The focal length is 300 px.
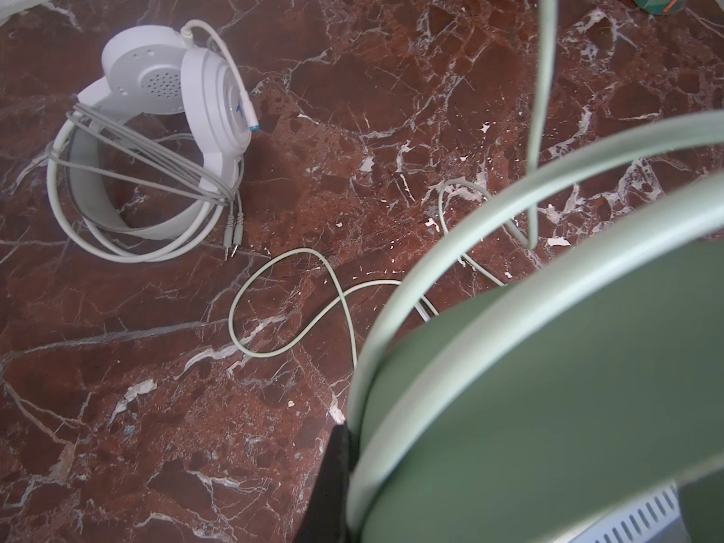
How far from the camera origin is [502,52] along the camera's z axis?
40.4 centimetres

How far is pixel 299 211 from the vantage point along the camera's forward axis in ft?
1.16

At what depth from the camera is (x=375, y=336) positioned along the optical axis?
0.269 ft

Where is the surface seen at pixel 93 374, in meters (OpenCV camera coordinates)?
(-0.279, 0.100, 0.314)

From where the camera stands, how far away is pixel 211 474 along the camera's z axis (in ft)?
1.00

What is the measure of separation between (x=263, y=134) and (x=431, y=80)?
0.22m

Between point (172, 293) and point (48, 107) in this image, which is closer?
point (172, 293)

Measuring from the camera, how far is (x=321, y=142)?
369 mm

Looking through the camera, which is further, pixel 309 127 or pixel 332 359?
pixel 309 127

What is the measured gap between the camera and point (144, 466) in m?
0.30

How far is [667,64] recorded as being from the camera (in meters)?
0.41

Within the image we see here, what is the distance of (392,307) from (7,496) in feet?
1.49

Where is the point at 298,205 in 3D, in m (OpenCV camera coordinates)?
(-0.074, -0.072, 0.355)

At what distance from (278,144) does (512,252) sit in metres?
0.30

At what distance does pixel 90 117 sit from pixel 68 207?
0.11m

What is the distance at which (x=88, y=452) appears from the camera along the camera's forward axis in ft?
0.99

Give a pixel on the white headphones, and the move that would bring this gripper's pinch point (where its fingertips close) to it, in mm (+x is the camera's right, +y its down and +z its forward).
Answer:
[162, 85], offset (-205, -231, 218)

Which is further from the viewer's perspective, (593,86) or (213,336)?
(593,86)
